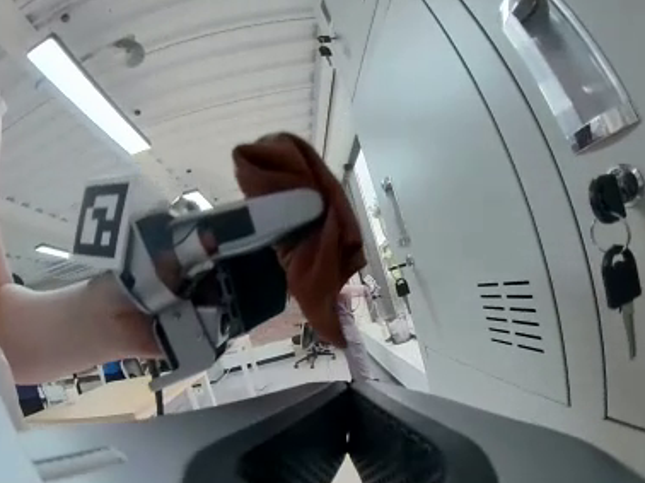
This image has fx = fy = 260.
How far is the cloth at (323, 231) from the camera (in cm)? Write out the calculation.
Real span ≈ 6.0 cm
Edges: (277, 253), (354, 217)
Span in the image = √((354 − 277)² + (253 − 217)²) = 85 px
Depth = focal length × real span ÷ span in the image = 260 × 6.0 ÷ 85 = 18.4 cm
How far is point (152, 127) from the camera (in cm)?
188.3
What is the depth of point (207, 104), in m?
1.915
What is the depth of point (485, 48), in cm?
13.9
